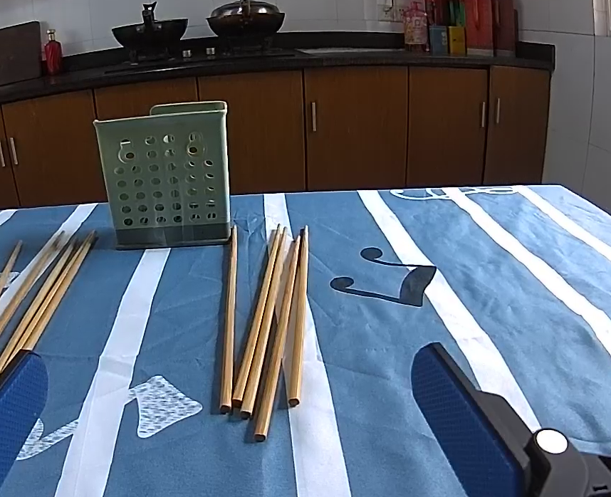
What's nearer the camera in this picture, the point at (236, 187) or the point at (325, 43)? the point at (236, 187)
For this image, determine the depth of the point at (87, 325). approximately 0.33 meters
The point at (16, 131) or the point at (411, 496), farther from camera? the point at (16, 131)
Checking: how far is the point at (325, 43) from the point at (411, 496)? approximately 2.10 meters
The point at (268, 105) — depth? approximately 1.52 meters
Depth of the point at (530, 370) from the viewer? approximately 0.28 meters
